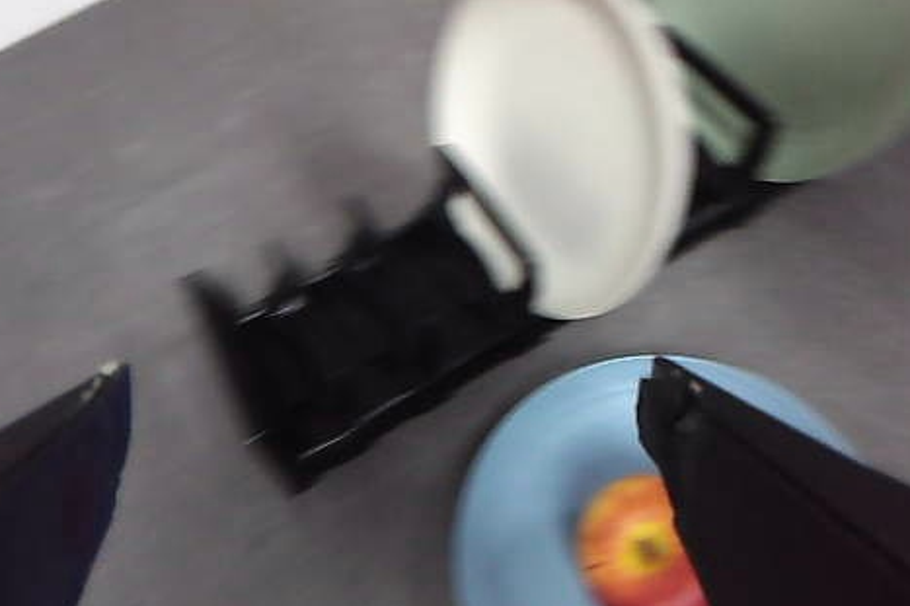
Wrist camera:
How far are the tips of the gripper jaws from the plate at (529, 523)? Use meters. ~0.367 metres
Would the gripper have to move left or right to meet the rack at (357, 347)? left
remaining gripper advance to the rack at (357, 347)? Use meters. ~0.358 metres
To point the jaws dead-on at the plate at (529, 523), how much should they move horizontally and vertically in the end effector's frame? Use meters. 0.073 metres right, 0.244 metres down
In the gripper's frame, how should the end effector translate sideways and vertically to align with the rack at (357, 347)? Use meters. 0.019 metres left, 0.193 metres down
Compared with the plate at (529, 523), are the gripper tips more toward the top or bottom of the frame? top
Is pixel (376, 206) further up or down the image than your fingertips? up
